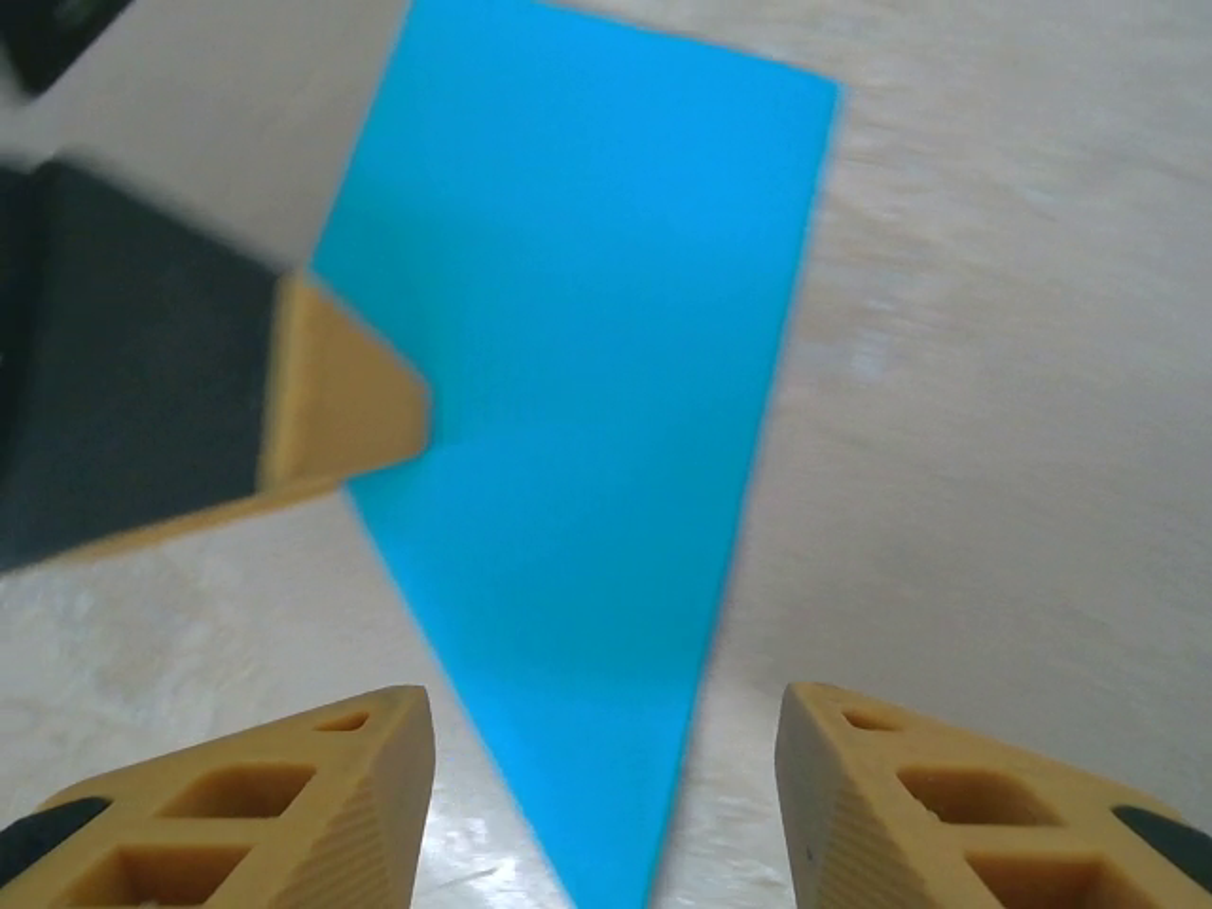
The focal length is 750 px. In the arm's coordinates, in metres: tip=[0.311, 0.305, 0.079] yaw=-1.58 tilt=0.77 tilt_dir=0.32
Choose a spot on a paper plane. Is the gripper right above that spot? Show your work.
Paper plane: at (588, 417)
Where the gripper would land: (702, 689)
Offset right in the image: about -0.025 m
Offset up in the image: about 0.061 m
Image right, in the arm's axes = (cos(yaw), sin(yaw)) = (cos(-1.58), sin(-1.58)) = (-0.009, -1.000)
Image up, in the arm's axes = (-sin(yaw), cos(yaw)) = (1.000, -0.009)
Move = offset right * image right + offset up * image up = -0.025 * (-0.009, -1.000) + 0.061 * (1.000, -0.009) = (0.061, 0.024) m
Target = tip + move = (0.311, 0.305) + (0.061, 0.024) = (0.372, 0.329) m
Distance to move = sqrt(0.061^2 + 0.024^2) = 0.066 m
Lined up (within 0.02 m)? 0.066 >= 0.02, so no
